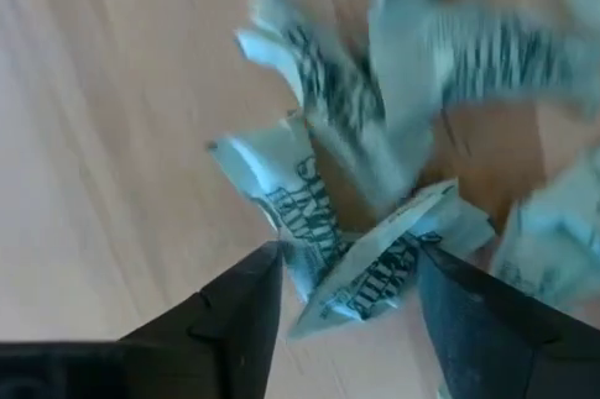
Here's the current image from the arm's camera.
Left or right of the claw is the paper packet at pixel (265, 159)?
Answer:
Left.
For the paper packet at pixel (265, 159), give the up-or-down offset from the gripper's boresight in the wrist image.
Answer:
3.3 centimetres up.
Compute the depth of the paper packet at pixel (265, 159) in camera coordinates.
Answer:
8.7 centimetres.
